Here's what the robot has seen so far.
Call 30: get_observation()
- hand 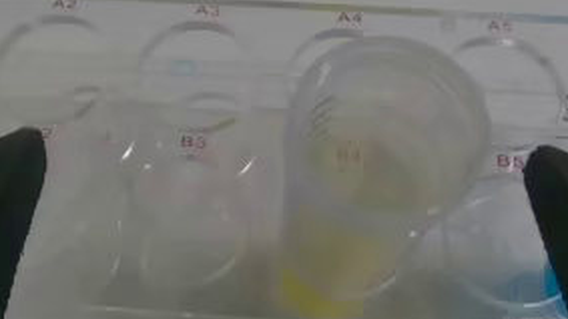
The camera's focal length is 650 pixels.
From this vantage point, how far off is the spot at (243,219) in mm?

214 millimetres

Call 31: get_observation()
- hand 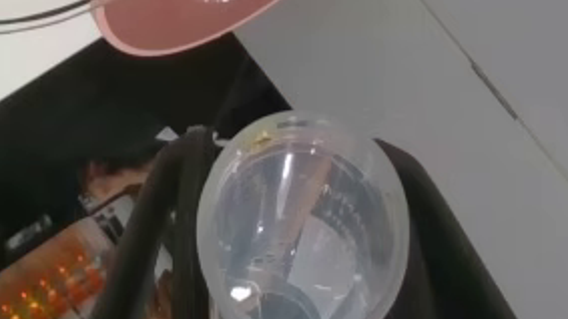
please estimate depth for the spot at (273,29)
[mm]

634 millimetres

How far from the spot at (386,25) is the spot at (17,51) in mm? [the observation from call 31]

262 millimetres

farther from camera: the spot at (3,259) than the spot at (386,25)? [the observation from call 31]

yes

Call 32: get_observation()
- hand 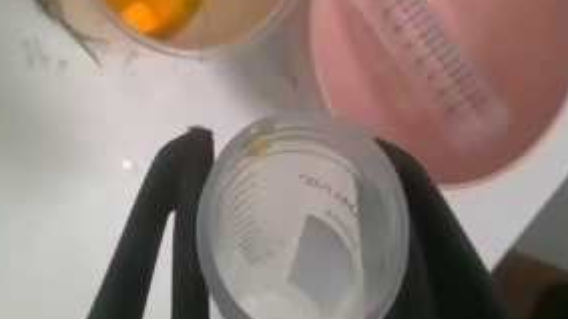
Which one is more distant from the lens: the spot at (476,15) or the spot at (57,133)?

the spot at (476,15)

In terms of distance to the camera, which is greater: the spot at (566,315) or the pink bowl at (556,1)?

the spot at (566,315)

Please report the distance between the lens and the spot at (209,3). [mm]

311 millimetres

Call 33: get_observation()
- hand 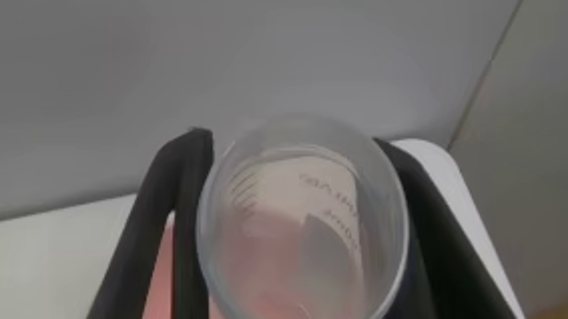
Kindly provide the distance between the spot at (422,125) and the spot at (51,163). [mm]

243 millimetres

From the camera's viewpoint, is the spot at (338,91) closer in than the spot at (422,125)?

yes

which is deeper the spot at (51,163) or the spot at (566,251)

the spot at (566,251)

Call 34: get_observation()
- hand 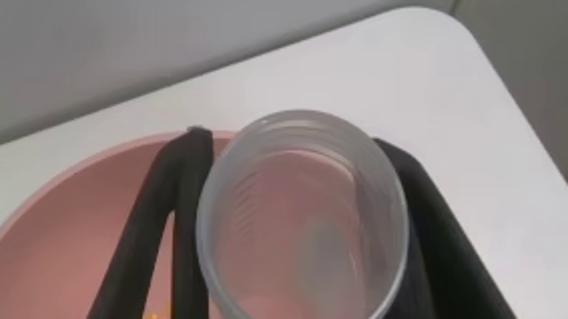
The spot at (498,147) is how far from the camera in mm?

297 millimetres

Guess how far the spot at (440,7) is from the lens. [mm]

349 millimetres

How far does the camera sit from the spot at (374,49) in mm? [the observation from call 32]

345 millimetres

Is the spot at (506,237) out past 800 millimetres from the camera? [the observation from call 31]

no

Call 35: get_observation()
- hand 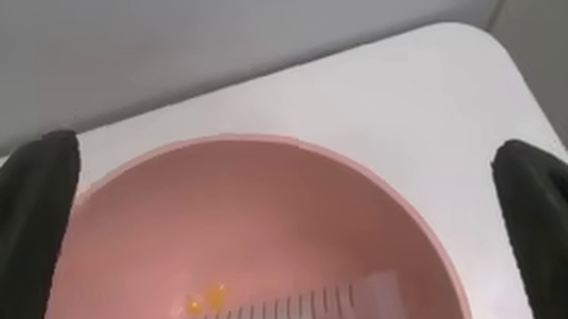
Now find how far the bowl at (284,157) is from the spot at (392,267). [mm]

55 millimetres

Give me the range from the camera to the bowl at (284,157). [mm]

236 millimetres

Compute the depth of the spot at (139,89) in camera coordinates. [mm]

304 millimetres

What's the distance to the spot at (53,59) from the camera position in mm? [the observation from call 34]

254 millimetres

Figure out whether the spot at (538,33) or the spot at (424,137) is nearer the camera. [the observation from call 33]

the spot at (538,33)

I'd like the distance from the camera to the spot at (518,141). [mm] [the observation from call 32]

322 millimetres

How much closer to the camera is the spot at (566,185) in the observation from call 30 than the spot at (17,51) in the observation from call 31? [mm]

228 millimetres

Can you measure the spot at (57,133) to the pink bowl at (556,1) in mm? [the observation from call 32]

246 millimetres

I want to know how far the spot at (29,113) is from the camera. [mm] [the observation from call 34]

279 millimetres

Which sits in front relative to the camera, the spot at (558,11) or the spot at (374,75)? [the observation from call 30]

the spot at (374,75)

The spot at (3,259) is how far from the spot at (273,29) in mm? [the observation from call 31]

541 millimetres

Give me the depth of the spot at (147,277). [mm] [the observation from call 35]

256 millimetres

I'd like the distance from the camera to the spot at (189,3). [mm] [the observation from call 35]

264 millimetres

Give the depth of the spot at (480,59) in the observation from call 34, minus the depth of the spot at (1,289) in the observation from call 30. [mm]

226 millimetres

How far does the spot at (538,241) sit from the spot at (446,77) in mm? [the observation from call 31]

133 millimetres

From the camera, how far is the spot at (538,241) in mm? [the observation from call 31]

469 millimetres

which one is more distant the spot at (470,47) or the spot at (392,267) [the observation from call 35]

the spot at (470,47)

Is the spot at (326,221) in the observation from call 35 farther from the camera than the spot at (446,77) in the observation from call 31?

no

